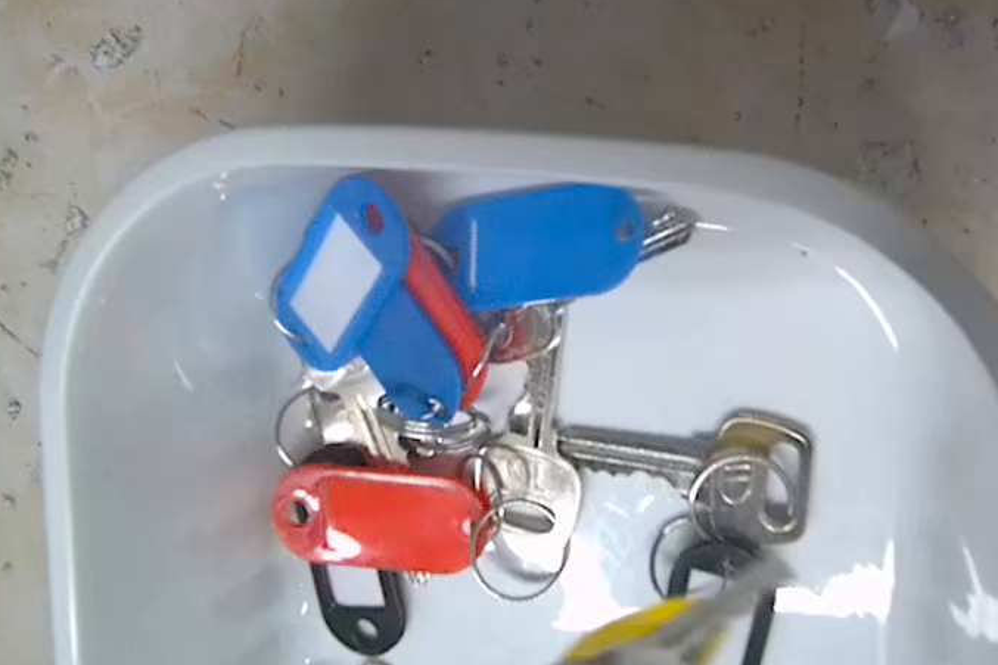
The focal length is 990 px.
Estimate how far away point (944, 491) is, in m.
0.192
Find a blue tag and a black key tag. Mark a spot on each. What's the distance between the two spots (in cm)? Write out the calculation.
Blue tag: at (537, 246), depth: about 18.7 cm
Black key tag: at (360, 597), depth: about 23.0 cm
Offset in the image plane: about 8.6 cm
Depth offset = 23.0 - 18.7 = 4.3 cm
Total distance = sqrt(offset in the image plane^2 + depth offset^2) = sqrt(8.6^2 + 4.3^2) = 9.6 cm
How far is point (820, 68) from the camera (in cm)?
18.8
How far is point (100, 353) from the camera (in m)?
0.173
